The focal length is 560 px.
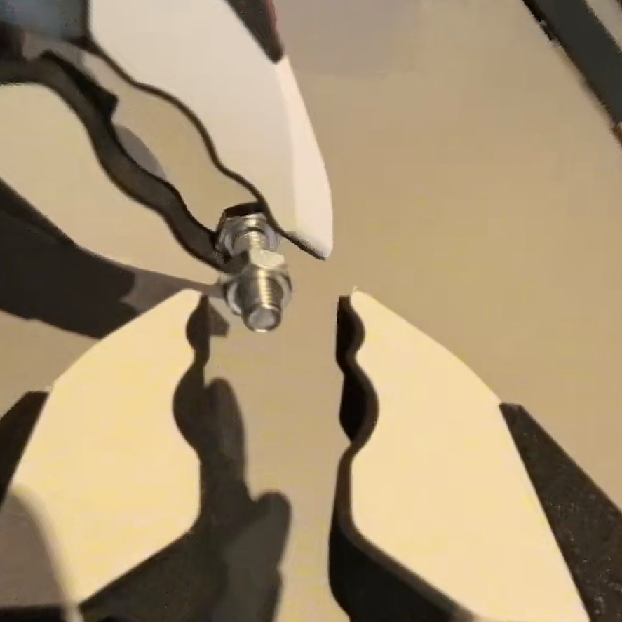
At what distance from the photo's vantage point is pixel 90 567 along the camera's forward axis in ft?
0.20

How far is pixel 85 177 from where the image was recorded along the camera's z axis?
13.4cm

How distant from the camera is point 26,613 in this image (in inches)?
2.27

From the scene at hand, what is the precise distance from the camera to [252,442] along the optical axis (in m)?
0.20

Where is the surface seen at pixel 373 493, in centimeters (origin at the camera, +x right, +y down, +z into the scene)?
(0.8, 2.4, 7.5)

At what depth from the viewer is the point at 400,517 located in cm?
7.2

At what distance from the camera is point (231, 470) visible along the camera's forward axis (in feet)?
0.63

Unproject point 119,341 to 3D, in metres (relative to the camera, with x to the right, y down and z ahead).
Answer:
(-0.036, 0.006, 0.102)

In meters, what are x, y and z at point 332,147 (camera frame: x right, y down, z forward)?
(0.010, -0.087, 0.311)

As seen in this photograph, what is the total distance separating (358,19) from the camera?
1.310 ft

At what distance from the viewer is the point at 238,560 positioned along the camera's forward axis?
17.6 centimetres

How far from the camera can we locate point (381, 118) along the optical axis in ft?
1.14
